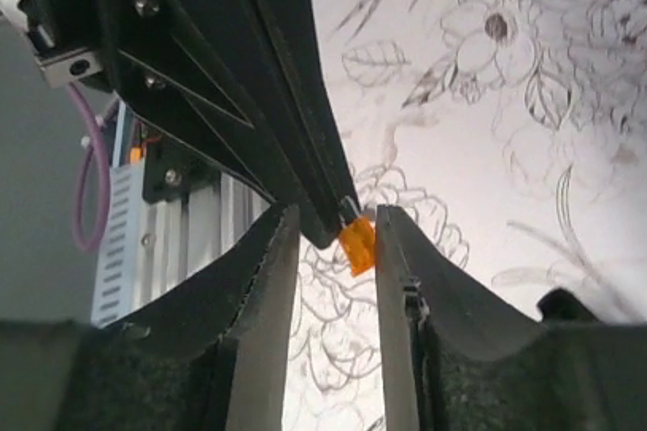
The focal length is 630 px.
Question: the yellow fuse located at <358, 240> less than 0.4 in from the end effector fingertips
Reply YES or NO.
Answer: NO

